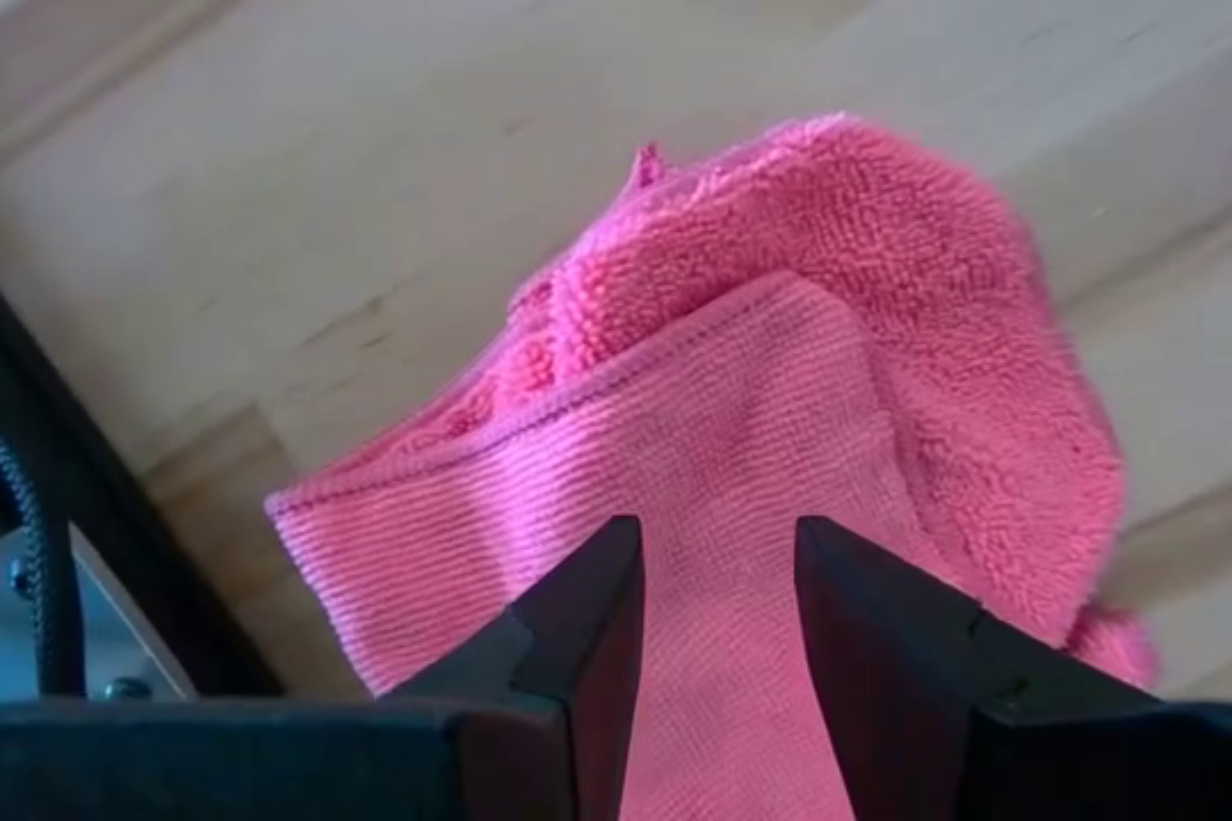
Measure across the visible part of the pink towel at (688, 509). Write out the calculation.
Real span ≈ 16.1 cm
Endpoints: (353, 662), (1064, 339)
Span in the image = √((1064 − 353)² + (662 − 339)²) = 781 px
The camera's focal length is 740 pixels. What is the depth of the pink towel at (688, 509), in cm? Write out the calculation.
Depth = focal length × real span / span in the image = 740 × 16.1 / 781 = 15.3 cm
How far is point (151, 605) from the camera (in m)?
0.161
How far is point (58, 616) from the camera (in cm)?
14.4
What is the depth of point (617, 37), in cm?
15.4
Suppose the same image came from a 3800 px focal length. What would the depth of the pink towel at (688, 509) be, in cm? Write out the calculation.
Depth = focal length × real span / span in the image = 3800 × 16.1 / 781 = 78.3 cm
